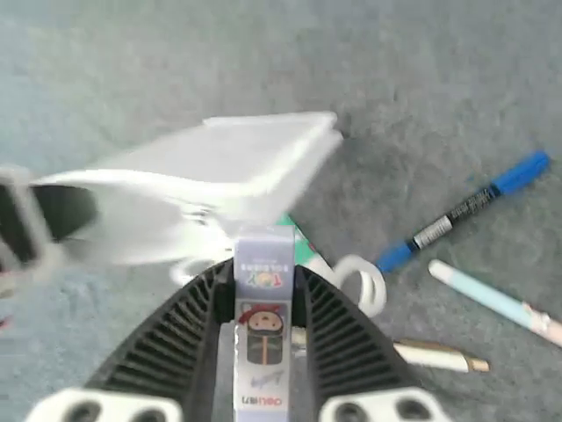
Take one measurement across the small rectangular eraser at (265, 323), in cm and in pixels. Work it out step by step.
True span ≈ 1.8 cm
Endpoints: (235, 323), (291, 324)
Span in pixels = sqrt((291 - 235)^2 + (324 - 323)^2) = 56 px
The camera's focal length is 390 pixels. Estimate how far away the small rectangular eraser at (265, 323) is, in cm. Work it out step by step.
Distance from the camera = focal length * true span / span in pixels = 390 * 1.8 / 56 = 12.5 cm
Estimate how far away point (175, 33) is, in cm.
42.9
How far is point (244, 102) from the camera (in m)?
0.381
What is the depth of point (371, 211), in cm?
31.8
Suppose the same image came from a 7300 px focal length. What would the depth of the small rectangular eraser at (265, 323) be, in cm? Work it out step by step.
Distance from the camera = focal length * true span / span in pixels = 7300 * 1.8 / 56 = 234.6 cm
